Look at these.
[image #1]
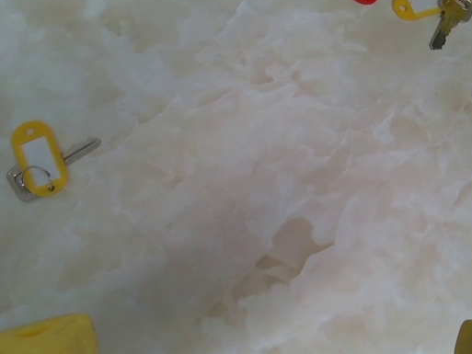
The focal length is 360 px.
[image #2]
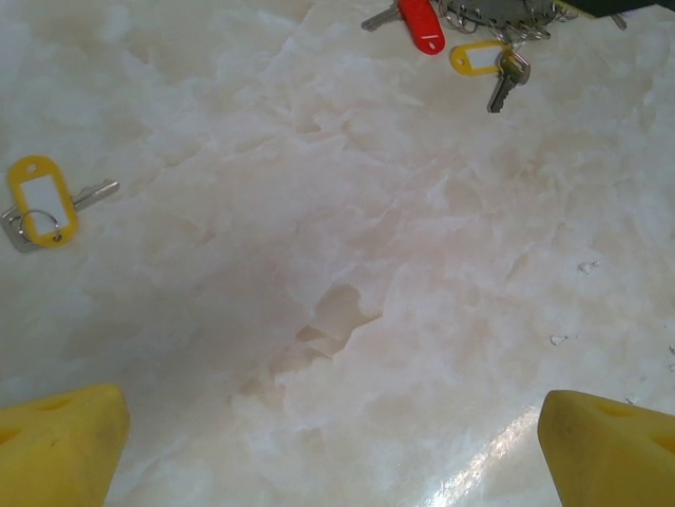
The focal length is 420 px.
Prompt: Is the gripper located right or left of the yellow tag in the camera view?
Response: Right.

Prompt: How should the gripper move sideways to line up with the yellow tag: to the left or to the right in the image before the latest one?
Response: Right.

